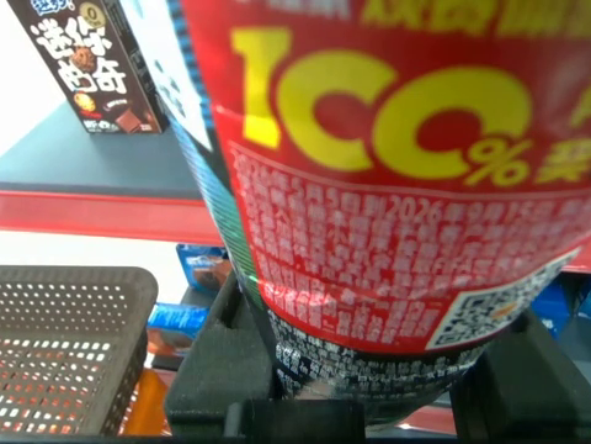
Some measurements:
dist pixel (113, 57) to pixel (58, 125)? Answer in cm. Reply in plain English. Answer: The straight-line distance between pixel (113, 57) and pixel (58, 125) is 12.4 cm.
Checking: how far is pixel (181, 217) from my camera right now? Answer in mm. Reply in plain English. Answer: The camera is separated from pixel (181, 217) by 353 mm.
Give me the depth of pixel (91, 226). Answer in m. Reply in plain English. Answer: Pixel (91, 226) is at a depth of 0.382 m.
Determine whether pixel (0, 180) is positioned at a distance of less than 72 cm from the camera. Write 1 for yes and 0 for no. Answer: 1
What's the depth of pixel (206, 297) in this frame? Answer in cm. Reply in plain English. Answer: Pixel (206, 297) sits 67.2 cm from the camera.
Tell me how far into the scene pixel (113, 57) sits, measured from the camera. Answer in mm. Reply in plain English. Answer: The camera sees pixel (113, 57) at a depth of 356 mm.
